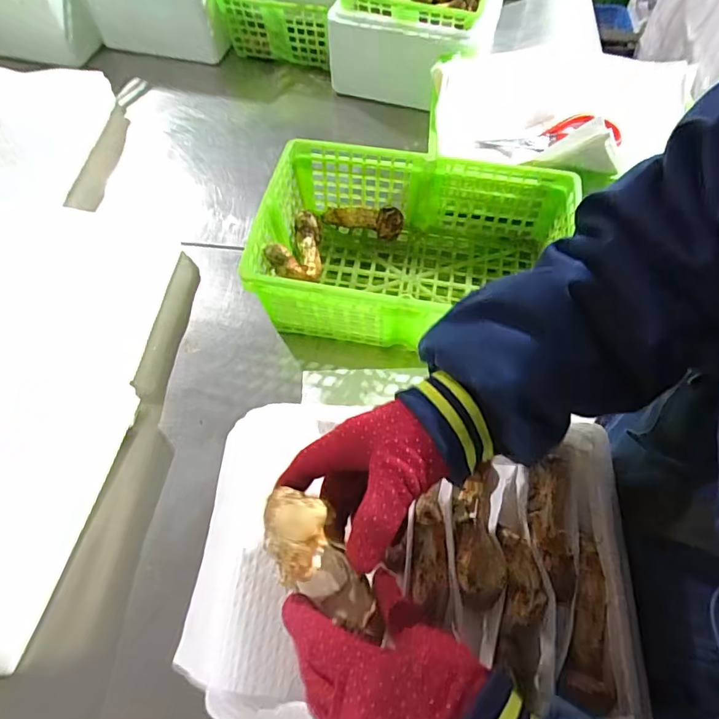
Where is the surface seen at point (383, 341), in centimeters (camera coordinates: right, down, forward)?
(2.8, -2.1, 56.2)

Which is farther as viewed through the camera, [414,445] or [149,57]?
[149,57]

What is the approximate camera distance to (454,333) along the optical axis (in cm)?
29.4

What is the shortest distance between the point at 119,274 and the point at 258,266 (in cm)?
21.5

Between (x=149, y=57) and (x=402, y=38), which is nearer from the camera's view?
(x=402, y=38)

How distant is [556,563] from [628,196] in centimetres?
26.0

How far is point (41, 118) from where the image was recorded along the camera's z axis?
690 mm

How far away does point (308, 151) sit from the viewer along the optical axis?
1.882ft

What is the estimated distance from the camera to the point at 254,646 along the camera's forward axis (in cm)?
33.5

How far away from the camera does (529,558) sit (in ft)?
1.18

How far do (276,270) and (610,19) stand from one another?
5.996 ft

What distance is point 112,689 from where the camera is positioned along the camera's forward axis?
43.5 centimetres

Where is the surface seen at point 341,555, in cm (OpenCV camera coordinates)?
(-1.1, 11.9, 29.5)

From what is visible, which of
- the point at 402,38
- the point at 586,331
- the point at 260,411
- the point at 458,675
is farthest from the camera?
the point at 402,38

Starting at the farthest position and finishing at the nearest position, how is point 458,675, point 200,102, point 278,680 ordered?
point 200,102, point 278,680, point 458,675

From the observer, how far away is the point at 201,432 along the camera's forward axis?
53.1cm

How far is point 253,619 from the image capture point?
34.3 cm

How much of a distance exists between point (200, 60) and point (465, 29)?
0.45 m

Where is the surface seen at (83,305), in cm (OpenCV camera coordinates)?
(-32.3, -6.3, 56.8)

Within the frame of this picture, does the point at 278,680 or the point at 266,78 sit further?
the point at 266,78

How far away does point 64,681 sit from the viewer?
446mm

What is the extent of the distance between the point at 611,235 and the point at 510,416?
13.9 centimetres

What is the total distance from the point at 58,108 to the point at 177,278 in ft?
1.10
